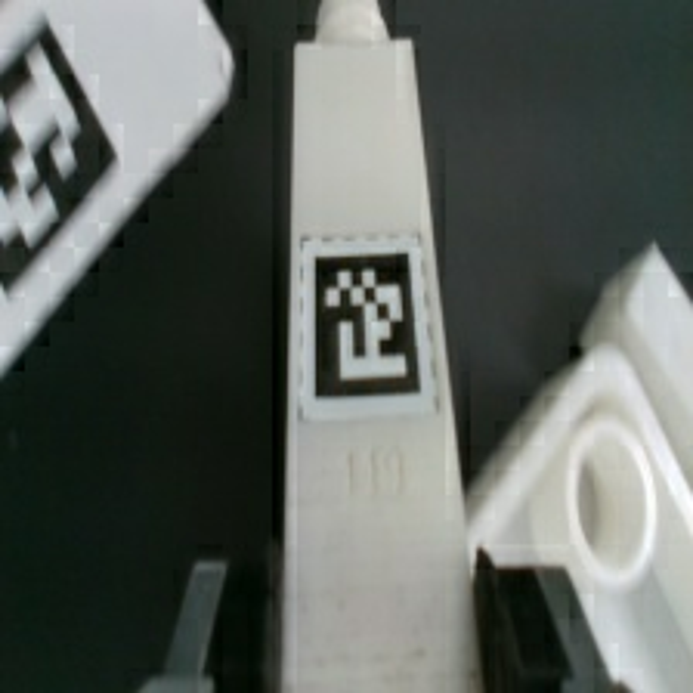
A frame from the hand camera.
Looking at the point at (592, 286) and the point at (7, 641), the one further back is the point at (592, 286).
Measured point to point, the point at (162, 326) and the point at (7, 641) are 0.076 meters apart.
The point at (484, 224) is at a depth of 0.203 meters.
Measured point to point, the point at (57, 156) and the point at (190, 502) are 0.088 meters apart.
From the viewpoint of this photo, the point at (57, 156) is 0.181 meters away.
